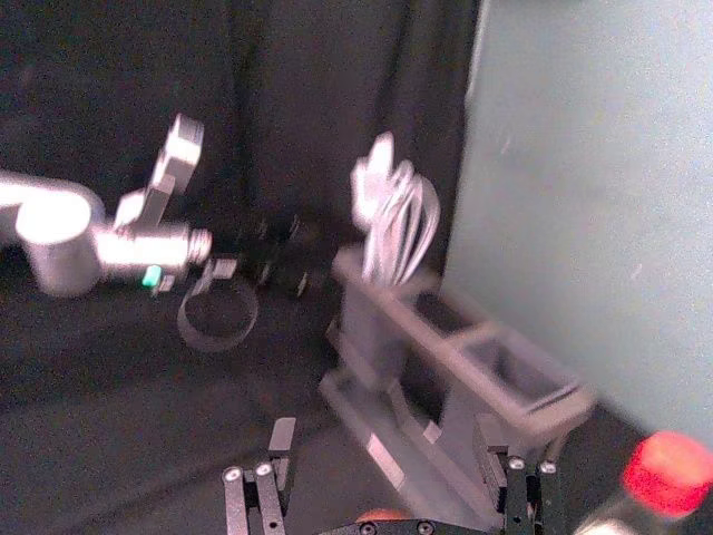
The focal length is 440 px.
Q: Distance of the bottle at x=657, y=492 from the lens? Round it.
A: About 21 centimeters.
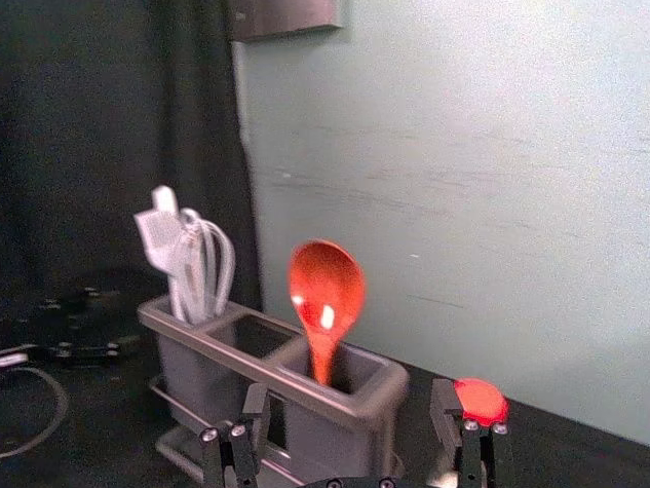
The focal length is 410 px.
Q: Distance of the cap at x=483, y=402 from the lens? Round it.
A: About 22 centimeters.
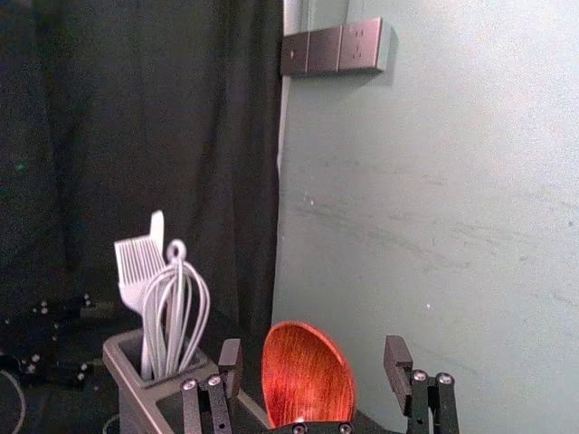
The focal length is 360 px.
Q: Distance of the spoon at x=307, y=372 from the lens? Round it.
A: About 19 centimeters.
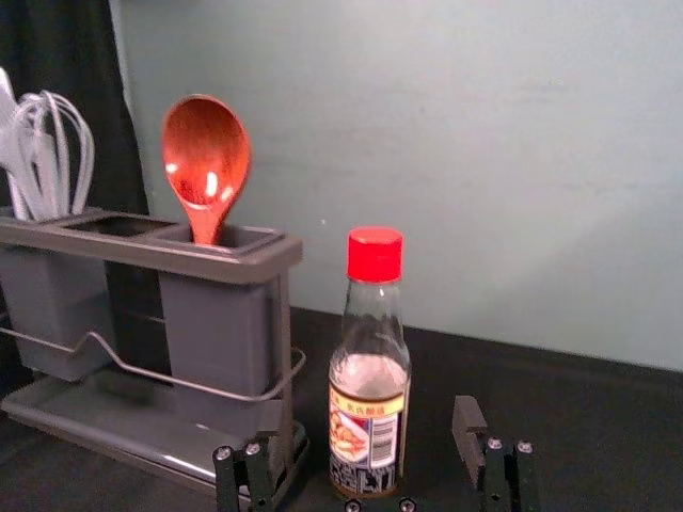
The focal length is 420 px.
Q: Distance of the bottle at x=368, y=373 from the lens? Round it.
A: About 22 centimeters.
